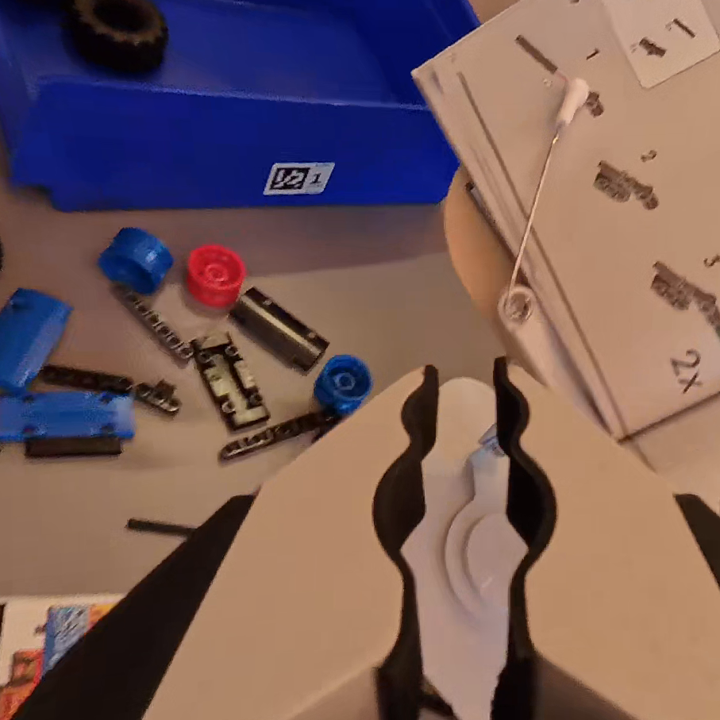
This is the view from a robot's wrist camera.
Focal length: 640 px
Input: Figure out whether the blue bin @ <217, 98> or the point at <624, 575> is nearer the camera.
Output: It's the point at <624, 575>.
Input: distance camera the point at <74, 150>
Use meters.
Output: Depth: 0.355 meters.
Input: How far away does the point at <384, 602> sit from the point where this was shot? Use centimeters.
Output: Around 7.5 centimeters.
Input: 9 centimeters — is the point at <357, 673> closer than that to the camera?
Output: yes
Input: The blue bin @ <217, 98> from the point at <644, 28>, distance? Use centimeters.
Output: 20.1 centimeters
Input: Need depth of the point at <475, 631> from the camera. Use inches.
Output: The point at <475, 631> sits about 13.8 inches away.
